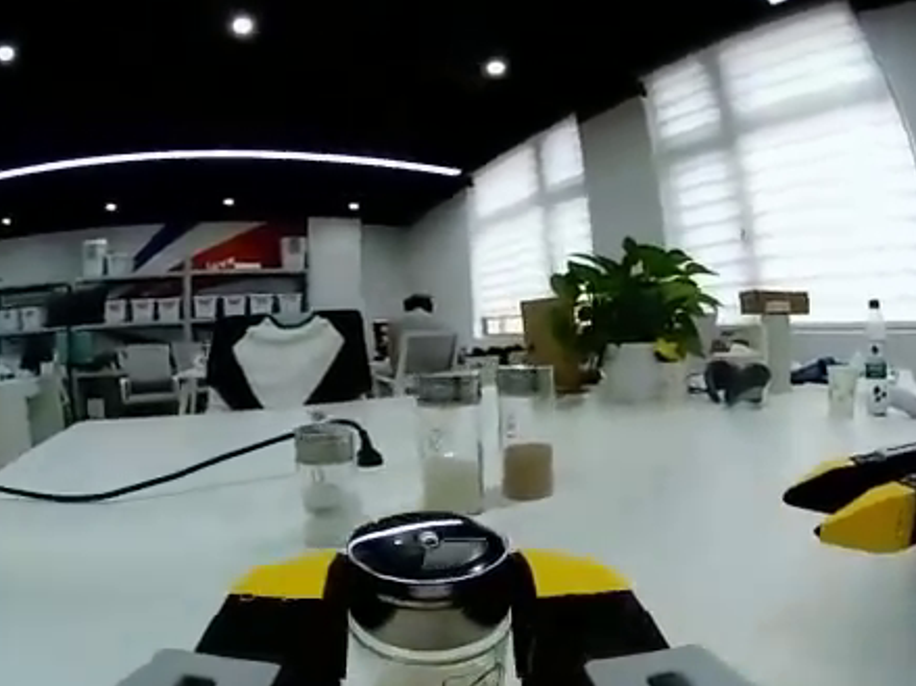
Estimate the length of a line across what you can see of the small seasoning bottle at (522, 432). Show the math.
Actual span ≈ 4.9 cm
Opposite edges: (499, 432), (551, 432)
Span in pixels = 551 − 499 = 52 px
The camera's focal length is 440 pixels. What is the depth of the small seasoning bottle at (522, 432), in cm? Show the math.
Distance = focal length × actual span ÷ span in pixels = 440 × 4.9 ÷ 52 = 41.5 cm
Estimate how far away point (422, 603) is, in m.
0.093
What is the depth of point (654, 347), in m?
0.840
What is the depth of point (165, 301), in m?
4.273
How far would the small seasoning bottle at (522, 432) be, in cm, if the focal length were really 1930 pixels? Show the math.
Distance = focal length × actual span ÷ span in pixels = 1930 × 4.9 ÷ 52 = 181.9 cm
